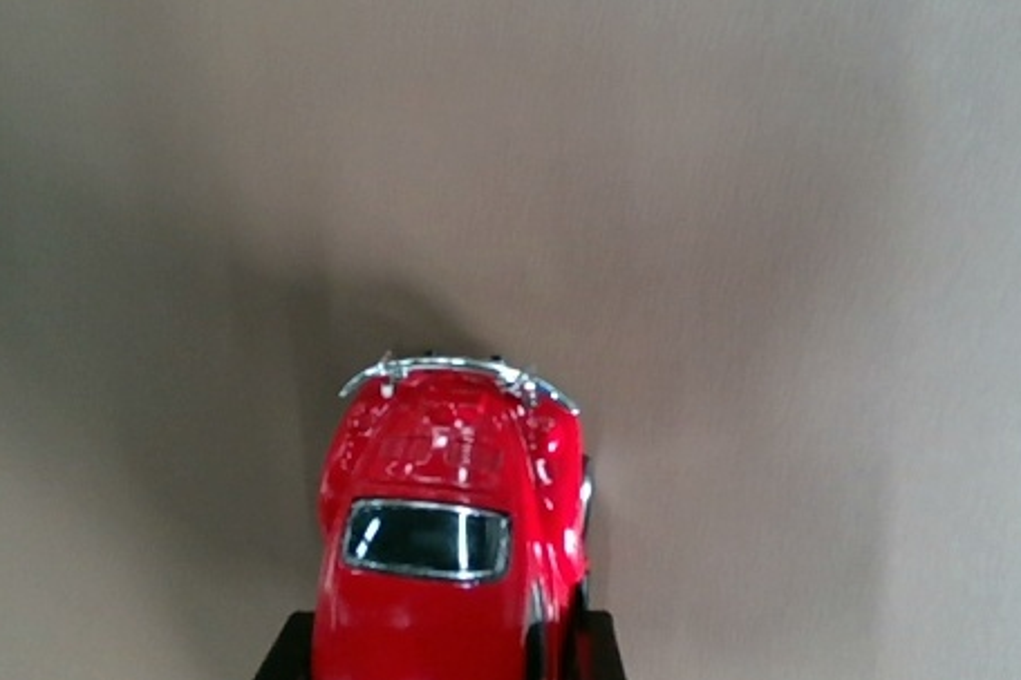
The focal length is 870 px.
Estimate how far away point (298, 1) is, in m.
0.14
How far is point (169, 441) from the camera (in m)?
0.17
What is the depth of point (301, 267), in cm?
15.8
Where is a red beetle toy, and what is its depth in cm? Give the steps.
Pixel: (457, 477)
Endpoints: (319, 605), (574, 609)
Span in the image = √((574 - 319)² + (609 - 605)²) = 255 px
Physical span ≈ 4.0 cm
Distance from the camera = focal length × physical span / span in the image = 870 × 4.0 / 255 = 13.6 cm
